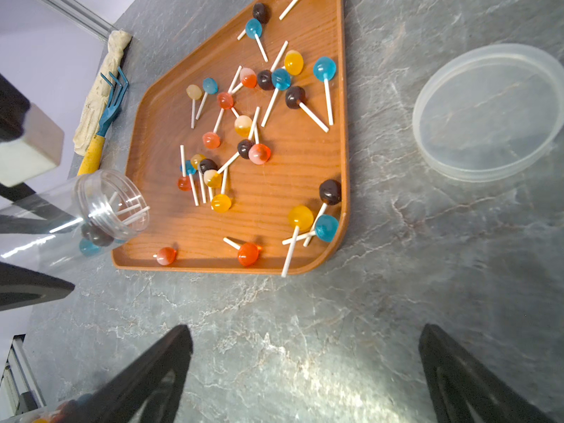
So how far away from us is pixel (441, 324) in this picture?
0.10 m
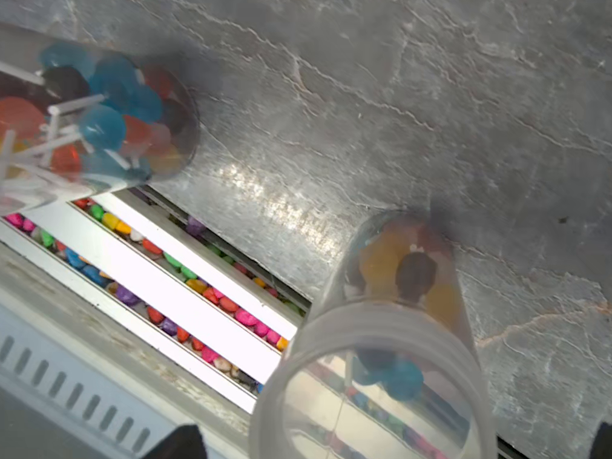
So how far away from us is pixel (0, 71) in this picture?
0.13 m
